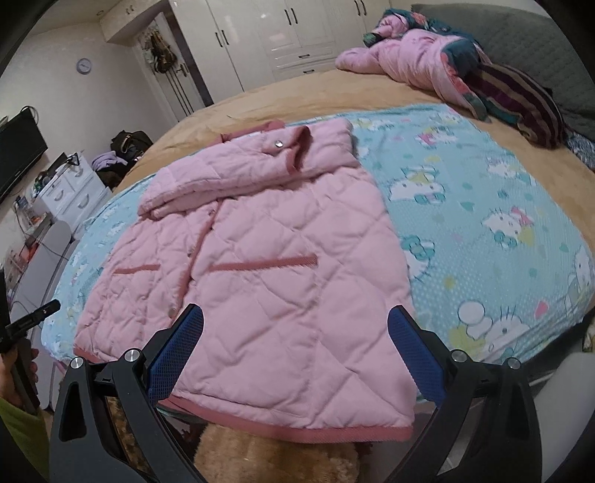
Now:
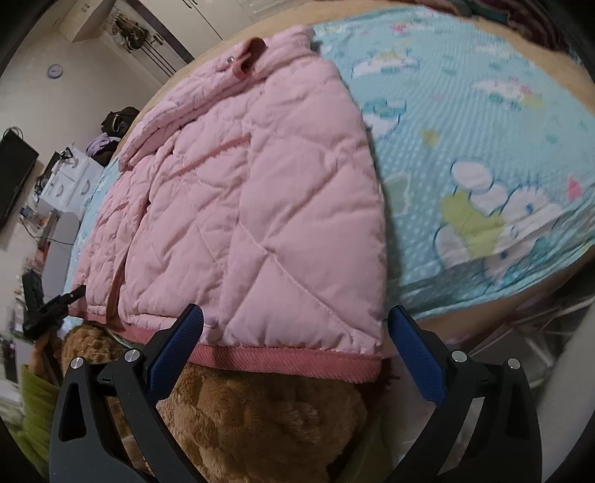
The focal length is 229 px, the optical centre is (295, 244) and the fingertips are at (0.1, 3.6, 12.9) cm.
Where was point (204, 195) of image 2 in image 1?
[278, 307]
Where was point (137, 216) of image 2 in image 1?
[178, 290]
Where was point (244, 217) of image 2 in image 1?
[326, 341]
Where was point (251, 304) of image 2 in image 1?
[340, 403]
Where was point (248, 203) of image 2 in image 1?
[330, 331]
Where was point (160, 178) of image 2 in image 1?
[208, 260]
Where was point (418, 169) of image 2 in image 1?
[439, 311]
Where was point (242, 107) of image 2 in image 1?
[301, 218]
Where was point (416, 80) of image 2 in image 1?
[442, 214]
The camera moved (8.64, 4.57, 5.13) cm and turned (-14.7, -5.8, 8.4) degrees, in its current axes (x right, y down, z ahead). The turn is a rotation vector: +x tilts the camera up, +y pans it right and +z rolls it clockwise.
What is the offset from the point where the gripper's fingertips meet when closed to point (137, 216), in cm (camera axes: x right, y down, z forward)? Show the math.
Match in image 1: (178, 290)
Lens distortion: too large to triangulate
Estimated depth ≈ 24.9 cm
Right of the camera ≈ -20.9 cm
Down from the camera ≈ -3.7 cm
Offset = (right, down, depth) - fingertips = (-20.9, -3.7, 24.9) - (0.1, 3.6, 12.9) = (-21.0, -7.3, 12.0) cm
Between the fingers? no
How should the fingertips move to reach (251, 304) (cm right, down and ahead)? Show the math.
Match in image 1: (340, 403)
Lens distortion: too large to triangulate
Estimated depth ≈ 11.0 cm
Right of the camera = (x - centre x) * depth / focal length = (251 - 295) * 11.0 / 229 = -2.1 cm
Down from the camera = (y - centre y) * depth / focal length = (304 - 244) * 11.0 / 229 = 2.9 cm
Offset = (right, down, depth) - fingertips = (-2.1, 2.9, 11.0) - (0.1, 3.6, 12.9) = (-2.2, -0.7, -1.9) cm
Between the fingers? maybe
